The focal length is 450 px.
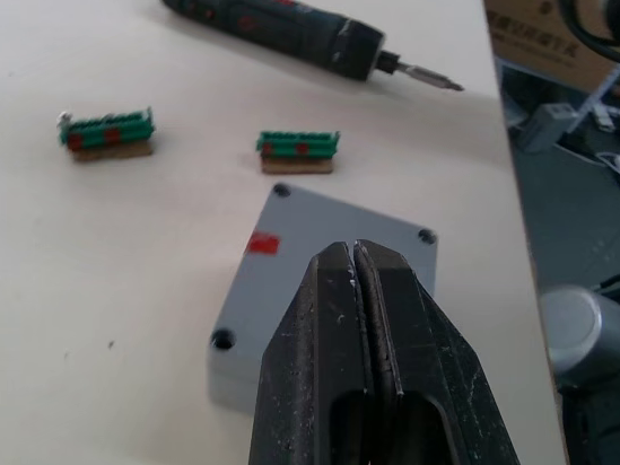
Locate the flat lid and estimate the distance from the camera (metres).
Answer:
(314, 222), 0.176 metres

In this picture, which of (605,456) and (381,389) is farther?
(605,456)

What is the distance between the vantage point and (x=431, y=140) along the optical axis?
31.0 centimetres

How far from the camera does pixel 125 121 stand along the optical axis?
24.4 centimetres

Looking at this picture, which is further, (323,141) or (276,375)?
(323,141)

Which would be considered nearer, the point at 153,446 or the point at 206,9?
the point at 153,446

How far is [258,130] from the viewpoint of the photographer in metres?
0.28

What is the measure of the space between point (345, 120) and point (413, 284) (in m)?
0.25

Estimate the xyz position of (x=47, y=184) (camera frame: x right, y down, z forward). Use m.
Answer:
(-0.137, -0.025, 0.230)

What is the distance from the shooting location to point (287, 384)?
61 millimetres

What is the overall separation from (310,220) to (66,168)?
0.15m

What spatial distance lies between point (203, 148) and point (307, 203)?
0.11m

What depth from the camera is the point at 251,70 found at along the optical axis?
0.32 meters

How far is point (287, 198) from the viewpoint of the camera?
0.595 ft

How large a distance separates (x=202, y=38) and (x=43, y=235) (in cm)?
19.1

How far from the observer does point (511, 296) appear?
0.25 metres

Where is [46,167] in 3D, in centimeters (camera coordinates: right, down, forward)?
(-14.1, -3.5, 23.6)

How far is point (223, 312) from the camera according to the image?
0.480 ft
